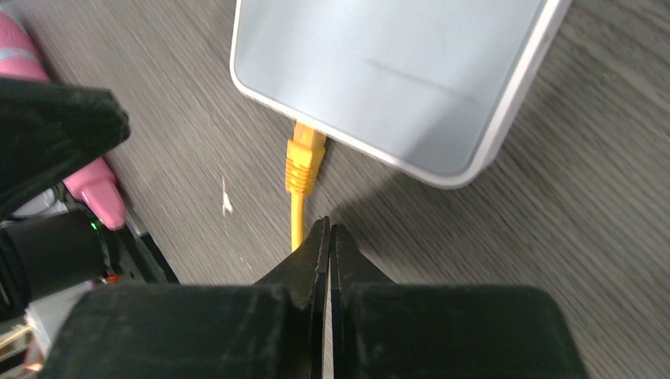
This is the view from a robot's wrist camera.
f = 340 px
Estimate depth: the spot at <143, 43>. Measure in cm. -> Around 20.7 centimeters.
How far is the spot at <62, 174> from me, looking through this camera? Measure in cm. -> That's 8.0 centimeters.
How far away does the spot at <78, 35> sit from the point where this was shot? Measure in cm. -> The depth is 25.2 centimeters.
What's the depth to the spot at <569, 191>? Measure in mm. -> 99 millimeters.
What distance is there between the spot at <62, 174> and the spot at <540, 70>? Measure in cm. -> Around 12.7 centimeters, point to point.
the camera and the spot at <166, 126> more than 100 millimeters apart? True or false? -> true
